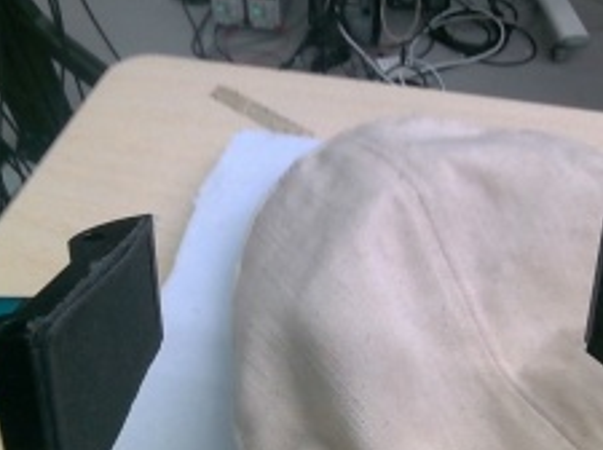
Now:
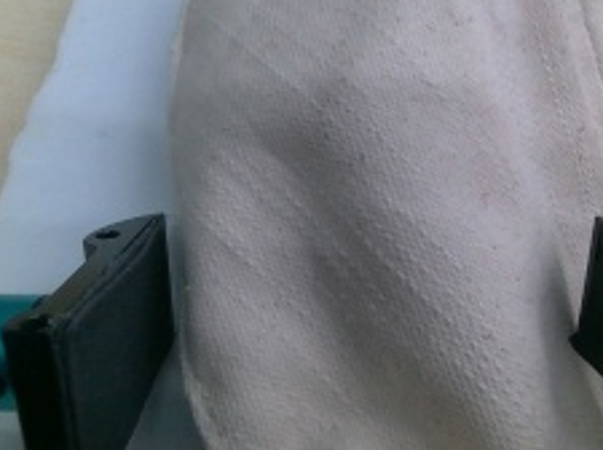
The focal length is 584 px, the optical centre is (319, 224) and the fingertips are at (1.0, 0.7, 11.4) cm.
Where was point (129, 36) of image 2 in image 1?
[214, 255]
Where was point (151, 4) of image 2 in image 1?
[227, 235]
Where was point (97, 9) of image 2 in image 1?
[197, 238]
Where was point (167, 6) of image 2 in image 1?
[235, 237]
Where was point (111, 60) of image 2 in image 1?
[203, 269]
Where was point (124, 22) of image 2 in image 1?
[212, 247]
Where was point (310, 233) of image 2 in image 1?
[291, 359]
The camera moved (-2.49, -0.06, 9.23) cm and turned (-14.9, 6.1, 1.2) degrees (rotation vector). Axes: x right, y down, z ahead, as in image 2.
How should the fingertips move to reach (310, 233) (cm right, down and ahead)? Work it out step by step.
Match in image 1: (291, 359)
Lens distortion: small
Without the rotation = (291, 359) rotated by (14.9, -6.1, -1.2) degrees = (231, 206)
Parallax in x = 231 - 310 = -79 px
Pixels from centre = 231 - 319 = -88 px
Depth = (focal length * move right - pixels from centre * move ahead) / parallax = (584 * (-2.49) - (-88) * 9.23) / (-79) = (-1454.16 - (-812.24)) / (-79) = -641.92 / (-79) = 8.1 cm
Right of the camera = (x - centre x) * depth / focal length = (310 - 319) * 8.1 / 584 = -0.1 cm
Down from the camera = (y - centre y) * depth / focal length = (233 - 224) * 8.1 / 584 = 0.1 cm
Offset = (right, down, depth) - fingertips = (-0.1, 0.1, 8.1) - (1.0, 0.7, 11.4) = (-1.1, -0.6, -3.3) cm
Between the fingers? maybe
